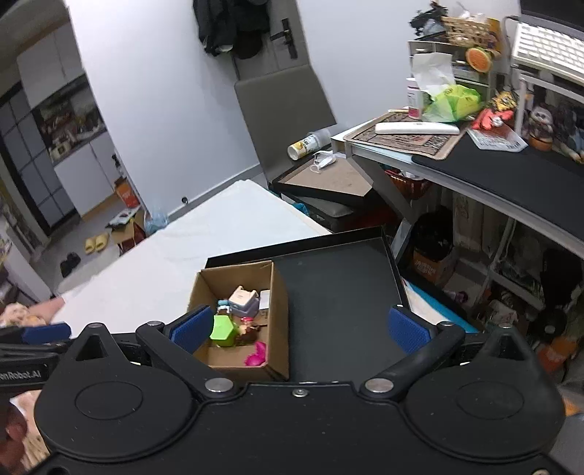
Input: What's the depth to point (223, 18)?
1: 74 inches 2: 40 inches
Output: 2
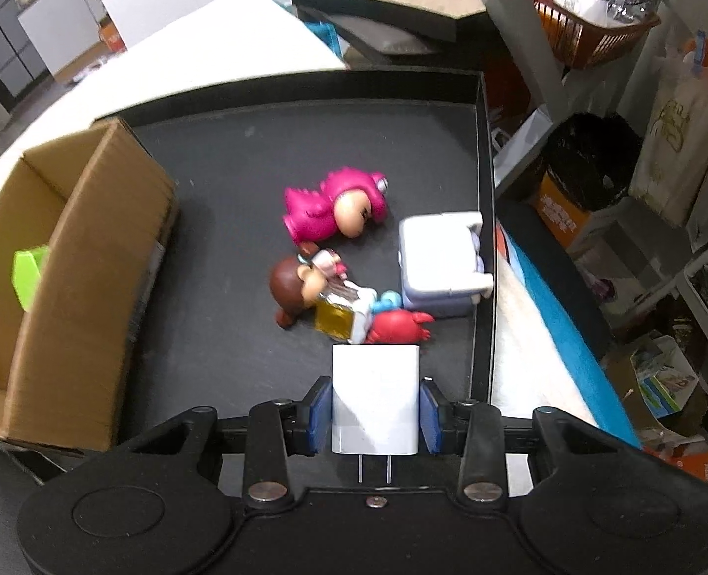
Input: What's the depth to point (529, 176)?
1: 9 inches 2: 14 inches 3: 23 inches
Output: 3
